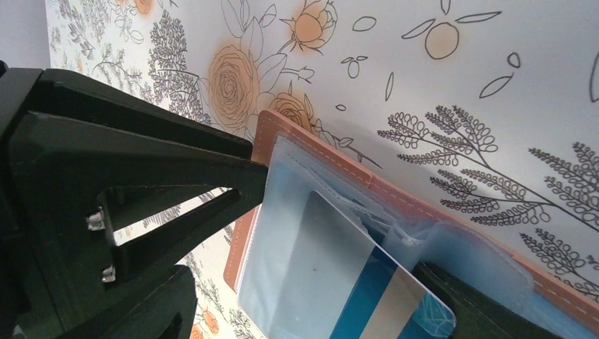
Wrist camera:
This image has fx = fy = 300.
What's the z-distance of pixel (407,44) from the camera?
88 millimetres
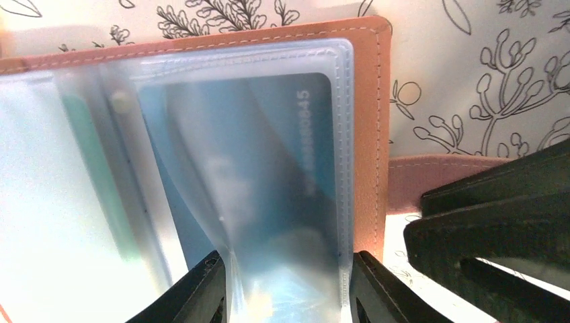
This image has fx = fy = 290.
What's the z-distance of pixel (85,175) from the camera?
95 millimetres
